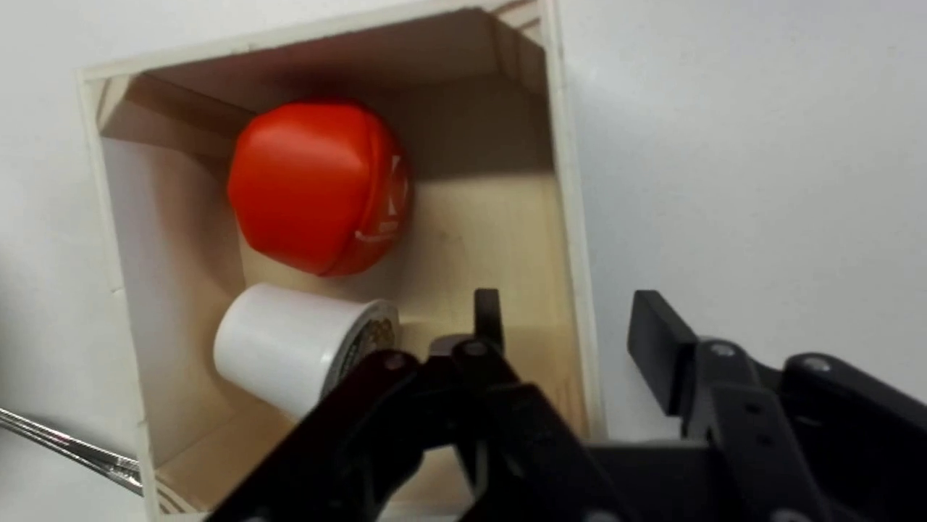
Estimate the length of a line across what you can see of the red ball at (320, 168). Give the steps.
Physical span ≈ 5.2 cm
Endpoints: (320, 101), (320, 276)
Span in pixels = 276 - 101 = 175 px
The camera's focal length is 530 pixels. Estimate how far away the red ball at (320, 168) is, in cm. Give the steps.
Distance = focal length * physical span / span in pixels = 530 * 5.2 / 175 = 15.7 cm
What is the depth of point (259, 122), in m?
0.155
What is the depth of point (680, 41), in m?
0.177
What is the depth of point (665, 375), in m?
0.138
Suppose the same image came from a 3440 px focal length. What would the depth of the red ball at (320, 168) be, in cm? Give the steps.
Distance = focal length * physical span / span in pixels = 3440 * 5.2 / 175 = 102.2 cm
